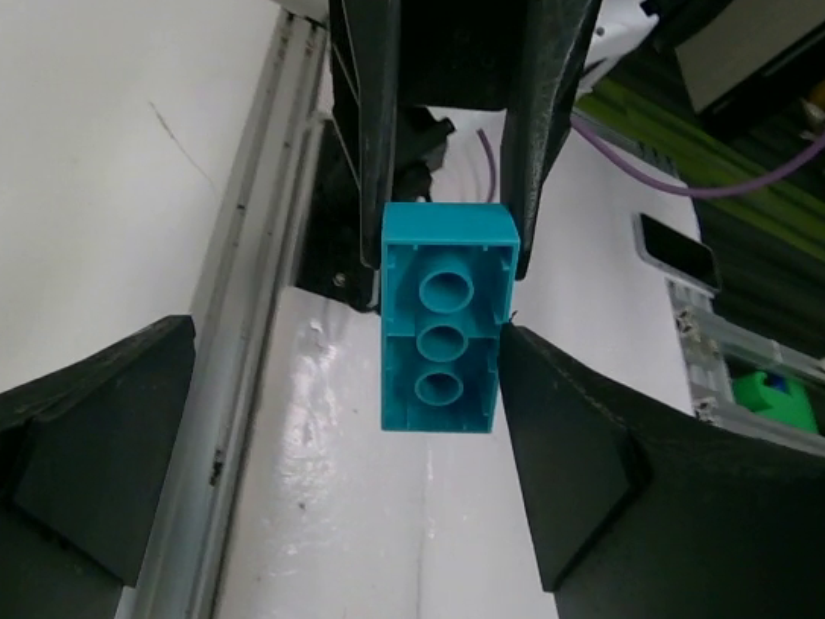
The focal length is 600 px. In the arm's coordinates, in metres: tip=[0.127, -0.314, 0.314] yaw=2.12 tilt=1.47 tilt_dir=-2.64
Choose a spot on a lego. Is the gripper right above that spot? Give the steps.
Lego: at (445, 317)
Where the gripper would land: (146, 525)
Gap right in the image ≈ 0.020 m
Gap up in the image ≈ 0.003 m
Image right, in the arm's axes = (cos(yaw), sin(yaw)) = (cos(2.12), sin(2.12)) = (-0.522, 0.853)
Image up, in the arm's axes = (-sin(yaw), cos(yaw)) = (-0.853, -0.522)
Move = gap right * image right + gap up * image up = 0.020 * (-0.522, 0.853) + 0.003 * (-0.853, -0.522) = (-0.013, 0.015) m
Goal = tip + move = (0.127, -0.314) + (-0.013, 0.015) = (0.114, -0.299) m
Distance to move = sqrt((-0.013)^2 + 0.015^2) = 0.01985 m
Lined up (within 0.02 m)? 0.01985 < 0.02, so yes
